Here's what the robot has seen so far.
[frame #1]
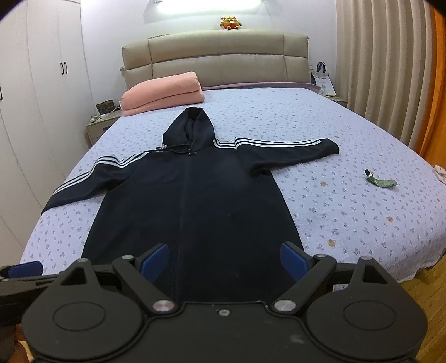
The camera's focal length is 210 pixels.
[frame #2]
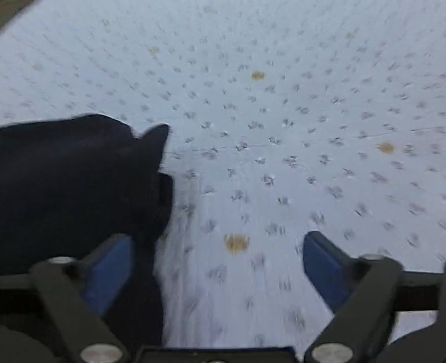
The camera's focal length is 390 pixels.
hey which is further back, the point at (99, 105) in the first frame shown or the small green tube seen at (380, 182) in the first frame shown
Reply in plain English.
Depth comparison of the point at (99, 105) in the first frame shown and the small green tube seen at (380, 182) in the first frame shown: the farther is the point at (99, 105) in the first frame shown.
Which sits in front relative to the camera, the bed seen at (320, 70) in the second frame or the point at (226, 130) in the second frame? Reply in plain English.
Of the bed seen at (320, 70) in the second frame and the point at (226, 130) in the second frame, the one in front from the camera's view is the point at (226, 130) in the second frame.
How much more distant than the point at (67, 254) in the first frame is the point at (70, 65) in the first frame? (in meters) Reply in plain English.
Relative to the point at (67, 254) in the first frame, the point at (70, 65) in the first frame is further back by 0.90 meters.
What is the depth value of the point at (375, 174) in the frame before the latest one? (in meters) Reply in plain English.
The point at (375, 174) in the frame before the latest one has a depth from the camera of 0.59 meters.
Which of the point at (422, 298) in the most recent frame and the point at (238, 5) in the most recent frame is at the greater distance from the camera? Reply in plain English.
Measured from the camera, the farther of the point at (422, 298) in the most recent frame and the point at (238, 5) in the most recent frame is the point at (238, 5) in the most recent frame.
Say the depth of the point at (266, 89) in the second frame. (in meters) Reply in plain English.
The estimated depth of the point at (266, 89) in the second frame from the camera is 0.50 meters.
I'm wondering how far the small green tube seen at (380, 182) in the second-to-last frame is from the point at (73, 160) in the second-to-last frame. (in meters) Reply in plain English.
The distance from the point at (73, 160) in the second-to-last frame to the small green tube seen at (380, 182) in the second-to-last frame is 2.20 meters.
